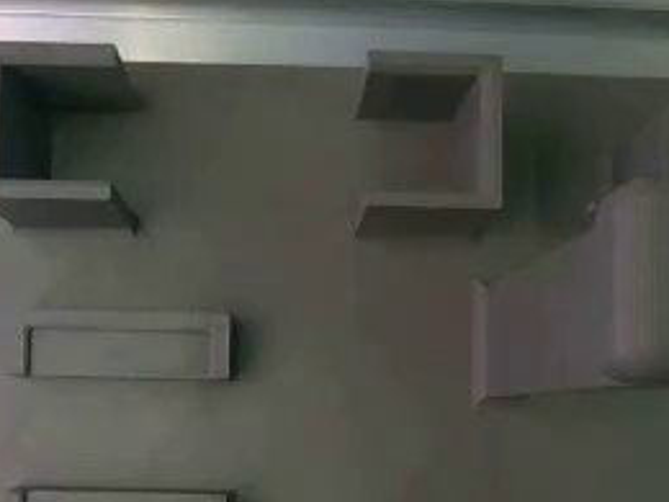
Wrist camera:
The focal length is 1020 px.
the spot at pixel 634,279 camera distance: 14.6 centimetres
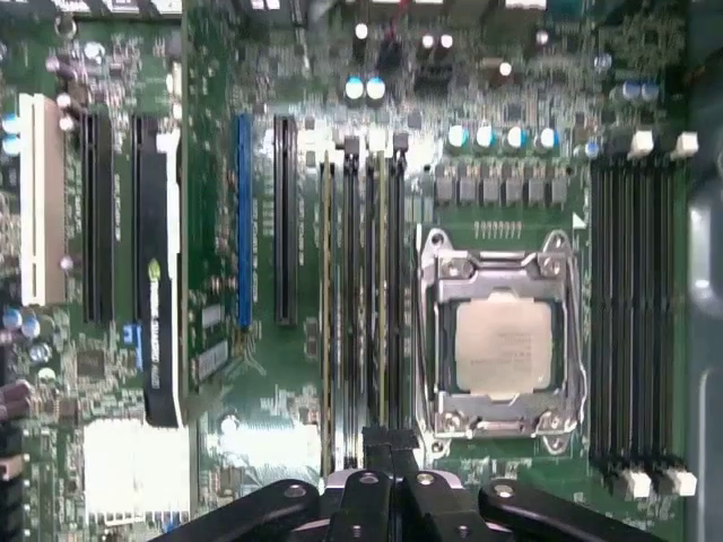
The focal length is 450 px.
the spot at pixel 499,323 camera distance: 19.8 centimetres
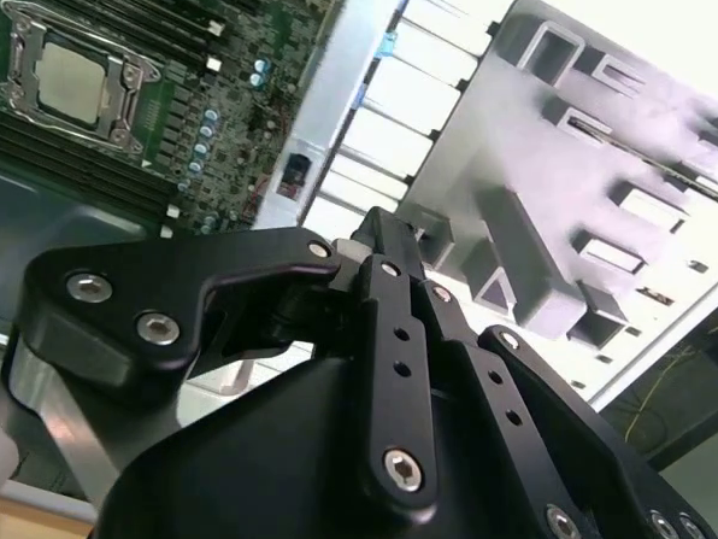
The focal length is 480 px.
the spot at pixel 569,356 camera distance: 46.7 centimetres
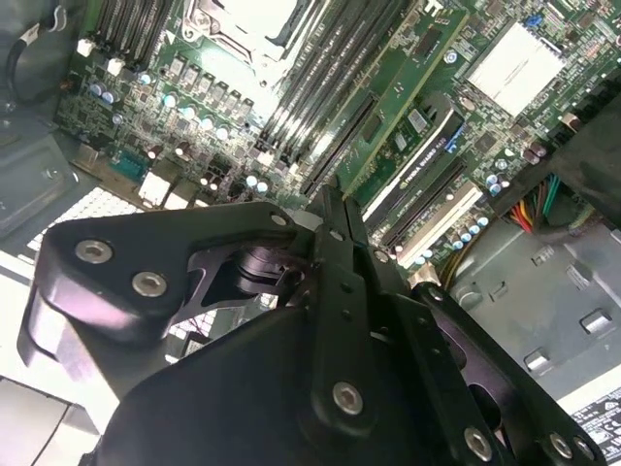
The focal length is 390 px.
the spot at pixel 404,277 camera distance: 34.3 centimetres
